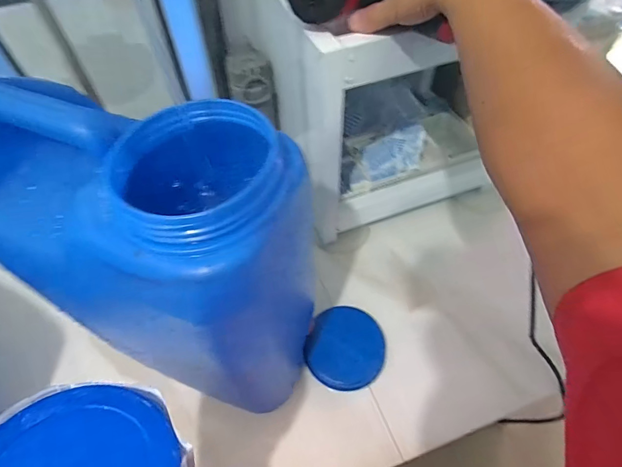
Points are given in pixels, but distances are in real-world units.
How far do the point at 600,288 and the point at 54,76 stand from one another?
697 millimetres

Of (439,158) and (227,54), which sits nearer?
(227,54)

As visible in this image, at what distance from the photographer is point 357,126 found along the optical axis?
725mm

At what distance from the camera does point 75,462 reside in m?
0.206

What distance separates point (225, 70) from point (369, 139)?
0.948 ft

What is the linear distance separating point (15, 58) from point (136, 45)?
0.544 feet

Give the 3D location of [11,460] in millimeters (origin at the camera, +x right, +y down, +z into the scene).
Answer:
(-168, 127, 200)

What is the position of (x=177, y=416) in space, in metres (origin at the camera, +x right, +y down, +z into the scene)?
(-0.186, 0.253, 0.504)

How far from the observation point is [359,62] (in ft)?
1.386

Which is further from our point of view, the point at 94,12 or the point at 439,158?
the point at 439,158

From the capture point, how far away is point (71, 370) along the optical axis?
54.2cm

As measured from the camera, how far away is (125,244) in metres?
0.230

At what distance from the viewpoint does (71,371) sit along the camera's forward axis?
0.542m

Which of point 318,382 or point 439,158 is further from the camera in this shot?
point 439,158

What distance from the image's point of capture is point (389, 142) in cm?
69.6

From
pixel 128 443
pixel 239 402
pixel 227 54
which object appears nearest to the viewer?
pixel 128 443

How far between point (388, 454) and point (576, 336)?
365mm

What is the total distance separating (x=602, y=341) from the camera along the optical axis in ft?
0.676

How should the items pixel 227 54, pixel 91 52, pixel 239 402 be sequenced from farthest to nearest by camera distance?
pixel 227 54
pixel 91 52
pixel 239 402

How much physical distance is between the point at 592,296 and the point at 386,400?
380 mm

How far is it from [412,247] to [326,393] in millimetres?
305

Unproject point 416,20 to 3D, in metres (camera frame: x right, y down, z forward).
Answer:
(0.101, -0.204, 0.361)

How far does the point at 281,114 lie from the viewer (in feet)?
2.294
